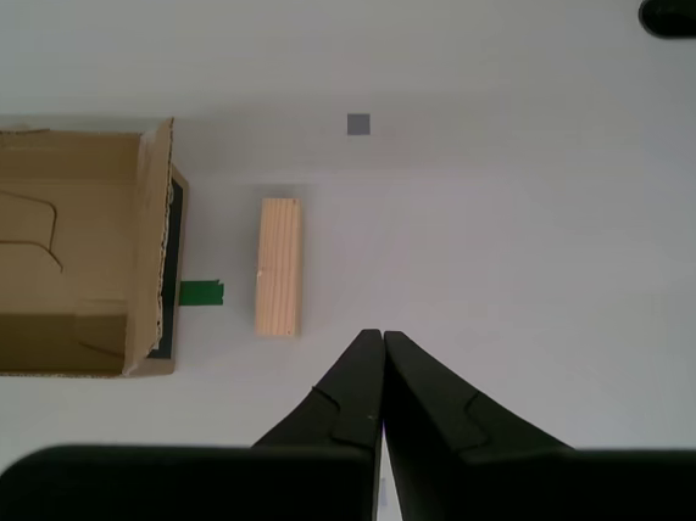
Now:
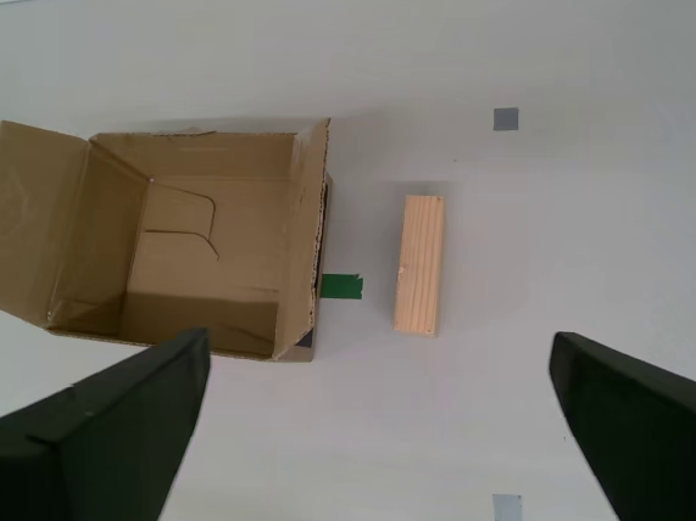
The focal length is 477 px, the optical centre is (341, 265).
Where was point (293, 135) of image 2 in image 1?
[138, 135]
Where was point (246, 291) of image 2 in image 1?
[95, 303]
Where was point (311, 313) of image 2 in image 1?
[159, 323]
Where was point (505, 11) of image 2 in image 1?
[354, 21]
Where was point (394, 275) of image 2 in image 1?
[255, 279]
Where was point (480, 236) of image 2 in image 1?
[338, 237]
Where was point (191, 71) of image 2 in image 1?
[21, 60]
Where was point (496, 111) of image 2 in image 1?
[349, 116]
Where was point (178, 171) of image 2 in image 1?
[8, 172]
